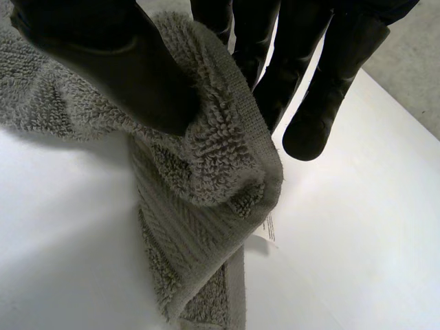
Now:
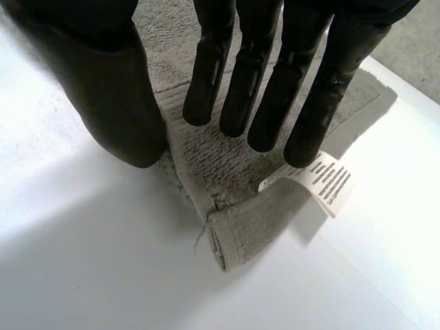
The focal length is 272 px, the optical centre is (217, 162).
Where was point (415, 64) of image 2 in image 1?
[418, 96]
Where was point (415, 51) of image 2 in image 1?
[419, 84]
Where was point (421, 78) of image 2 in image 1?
[421, 110]
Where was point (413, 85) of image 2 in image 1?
[414, 115]
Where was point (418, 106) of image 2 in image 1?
[412, 137]
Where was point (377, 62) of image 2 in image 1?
[382, 89]
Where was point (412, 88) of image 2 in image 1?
[412, 118]
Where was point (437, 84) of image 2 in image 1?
[436, 118]
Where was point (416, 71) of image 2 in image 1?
[418, 103]
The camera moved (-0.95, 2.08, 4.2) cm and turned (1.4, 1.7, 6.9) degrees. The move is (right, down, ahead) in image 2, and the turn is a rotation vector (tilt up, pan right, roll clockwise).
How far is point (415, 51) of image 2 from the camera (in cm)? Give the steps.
Match in image 1: (419, 84)
Lens distortion: small
Corrected for the turn = (419, 84) rotated by (-1.4, -1.7, -6.9) degrees = (395, 70)
Shift in x = 395 - 415 = -20 px
Pixels from centre = 395 - 217 = 178 px
Depth = (focal length × move right - pixels from centre × move ahead) / shift = (272 × (-0.95) - 178 × 4.2) / (-20) = (-258.4 - 747.6) / (-20) = -1006 / (-20) = 50.3 cm
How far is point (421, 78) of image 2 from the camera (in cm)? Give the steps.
Match in image 1: (421, 110)
Lens distortion: small
Corrected for the turn = (421, 110) rotated by (-1.4, -1.7, -6.9) degrees = (401, 95)
Shift in x = 401 - 421 = -20 px
Pixels from centre = 401 - 217 = 184 px
Depth = (focal length × move right - pixels from centre × move ahead) / shift = (272 × (-0.95) - 184 × 4.2) / (-20) = (-258.4 - 772.8) / (-20) = -1031.2 / (-20) = 51.6 cm
